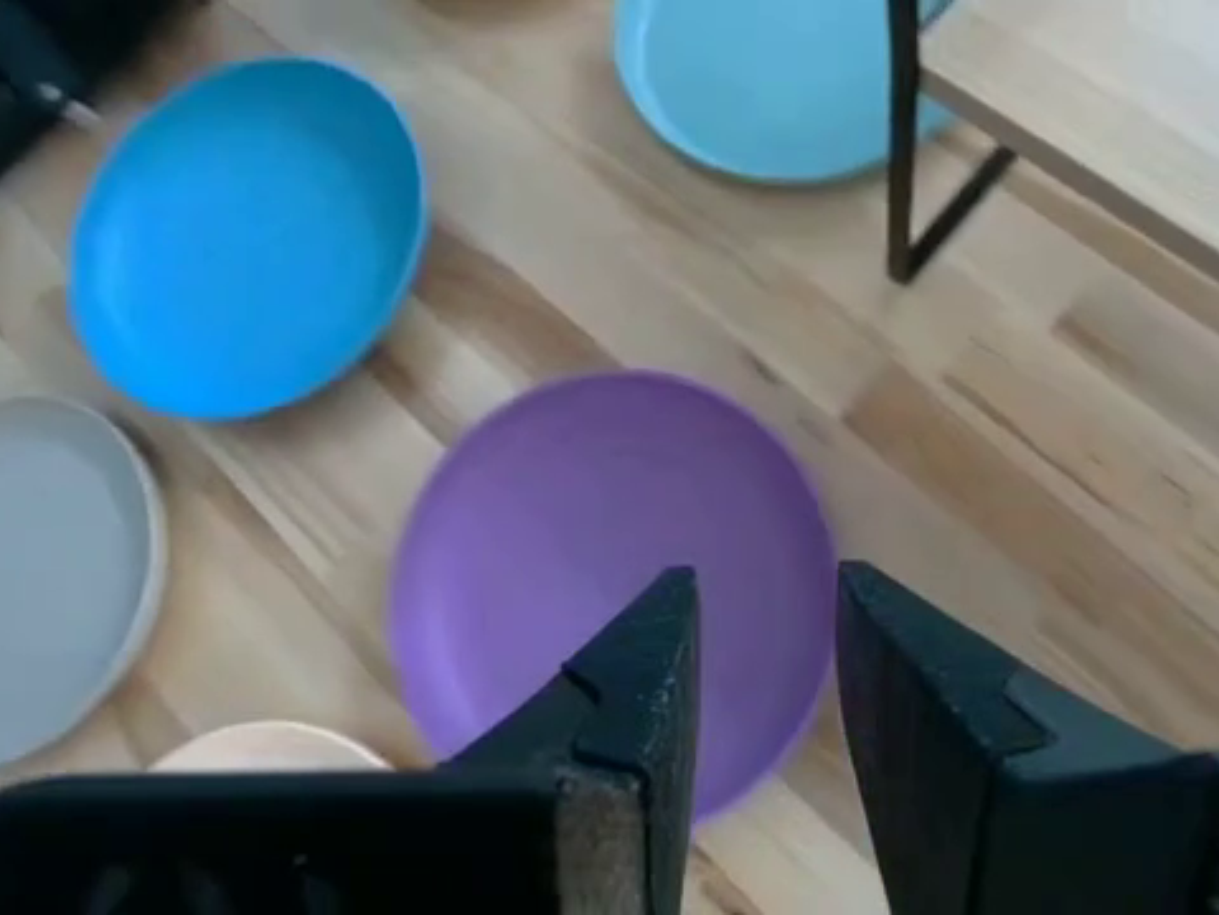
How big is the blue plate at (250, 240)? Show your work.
Physical size: about 19.8 cm
Edges: (163, 411), (334, 67)
Size in pixels = sqrt((334 - 163)^2 + (411 - 67)^2) = 384 px
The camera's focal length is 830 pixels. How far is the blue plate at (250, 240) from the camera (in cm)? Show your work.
Distance from the camera = focal length * physical size / size in pixels = 830 * 19.8 / 384 = 42.8 cm
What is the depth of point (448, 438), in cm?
40.4
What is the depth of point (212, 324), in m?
0.433
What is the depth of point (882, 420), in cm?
37.0
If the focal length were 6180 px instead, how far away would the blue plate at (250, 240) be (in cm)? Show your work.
Distance from the camera = focal length * physical size / size in pixels = 6180 * 19.8 / 384 = 318.7 cm
